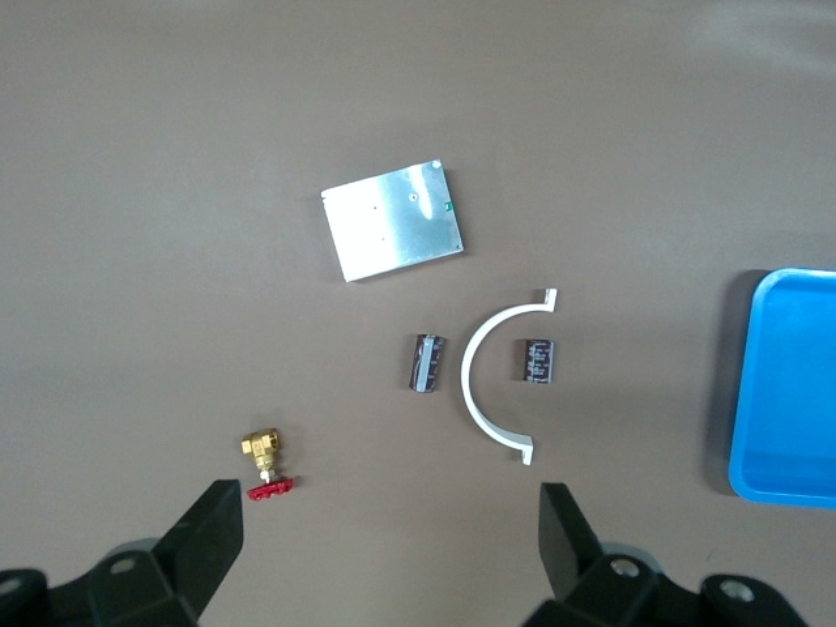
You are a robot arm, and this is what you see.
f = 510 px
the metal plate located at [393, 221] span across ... 13.0 centimeters
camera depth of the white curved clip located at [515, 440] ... 56.8 centimeters
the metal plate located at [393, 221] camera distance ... 53.5 centimeters
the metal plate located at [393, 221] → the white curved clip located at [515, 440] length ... 27.7 centimeters
